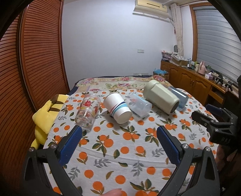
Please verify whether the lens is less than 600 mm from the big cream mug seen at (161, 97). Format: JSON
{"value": true}
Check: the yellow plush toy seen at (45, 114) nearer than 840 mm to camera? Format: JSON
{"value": true}
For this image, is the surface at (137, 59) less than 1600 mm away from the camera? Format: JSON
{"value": false}
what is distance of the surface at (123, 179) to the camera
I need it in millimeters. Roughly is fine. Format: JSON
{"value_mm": 136}
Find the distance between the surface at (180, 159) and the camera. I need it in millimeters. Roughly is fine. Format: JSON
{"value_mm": 53}
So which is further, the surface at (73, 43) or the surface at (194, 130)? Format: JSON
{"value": "surface at (73, 43)"}
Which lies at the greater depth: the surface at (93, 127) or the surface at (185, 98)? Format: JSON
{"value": "surface at (185, 98)"}
